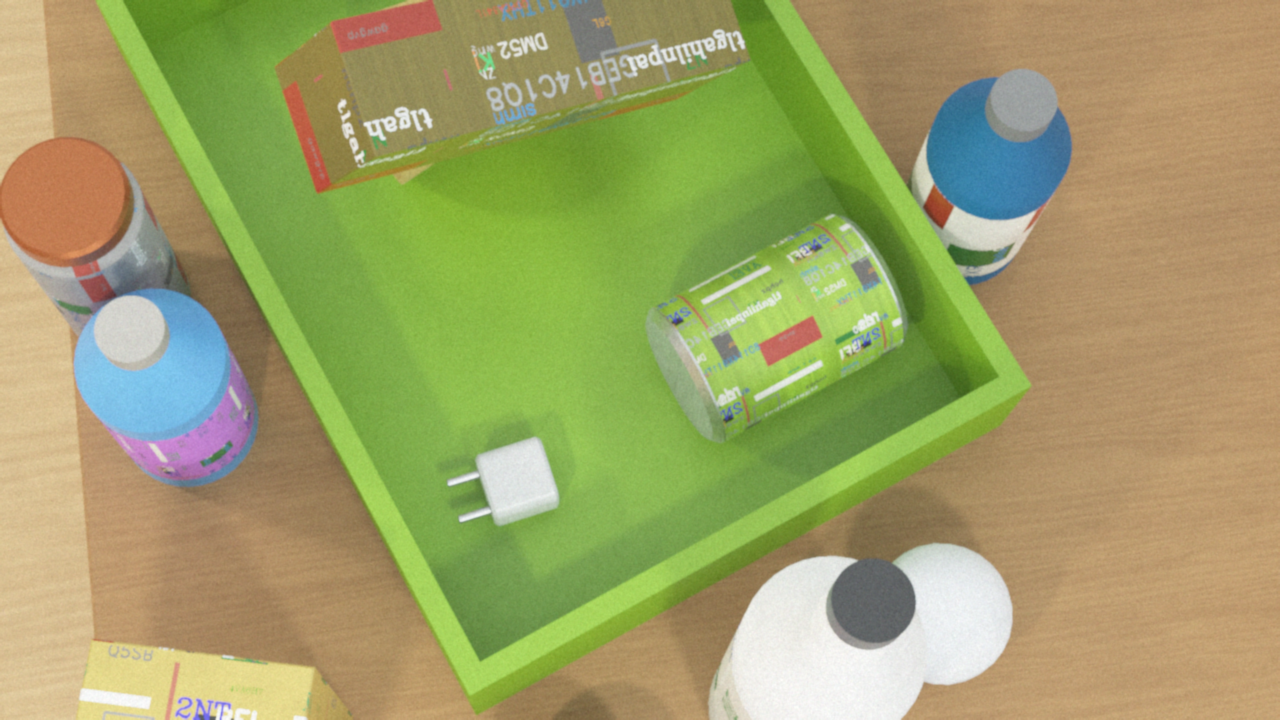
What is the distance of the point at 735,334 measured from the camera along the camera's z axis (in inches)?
39.55

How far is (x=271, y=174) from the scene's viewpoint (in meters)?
1.097

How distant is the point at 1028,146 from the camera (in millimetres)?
965

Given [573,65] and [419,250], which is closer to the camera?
[573,65]

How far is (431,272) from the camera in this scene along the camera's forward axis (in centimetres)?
108.6

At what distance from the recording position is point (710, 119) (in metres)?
1.115

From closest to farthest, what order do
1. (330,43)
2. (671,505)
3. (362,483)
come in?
(330,43), (362,483), (671,505)

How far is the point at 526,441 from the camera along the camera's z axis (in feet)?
3.405

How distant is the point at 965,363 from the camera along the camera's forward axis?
104.2cm

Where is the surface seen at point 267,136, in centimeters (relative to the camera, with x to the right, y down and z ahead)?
(-19.3, -11.6, 110.3)

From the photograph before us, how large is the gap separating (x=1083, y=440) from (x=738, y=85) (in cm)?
25.7

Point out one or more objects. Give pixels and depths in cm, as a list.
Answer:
- plug (512, 482): 103.0 cm
- can (777, 327): 100.7 cm

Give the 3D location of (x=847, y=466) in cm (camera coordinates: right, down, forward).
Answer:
(9.7, 5.0, 99.0)

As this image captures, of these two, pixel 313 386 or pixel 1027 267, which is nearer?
pixel 313 386

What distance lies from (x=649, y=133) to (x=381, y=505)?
260 millimetres

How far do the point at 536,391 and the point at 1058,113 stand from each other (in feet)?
0.953

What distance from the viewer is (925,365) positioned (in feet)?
3.546

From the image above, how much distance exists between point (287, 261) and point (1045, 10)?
42.5cm
